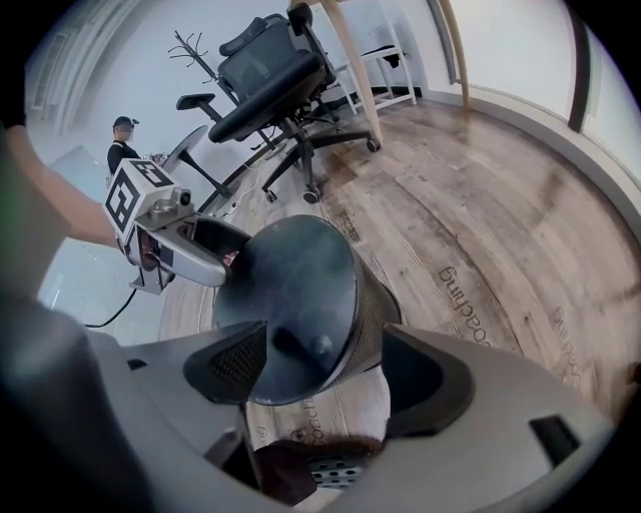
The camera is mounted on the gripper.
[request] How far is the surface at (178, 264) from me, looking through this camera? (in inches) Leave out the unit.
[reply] 4.4
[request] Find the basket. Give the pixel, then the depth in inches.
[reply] (299, 297), 4.2 inches
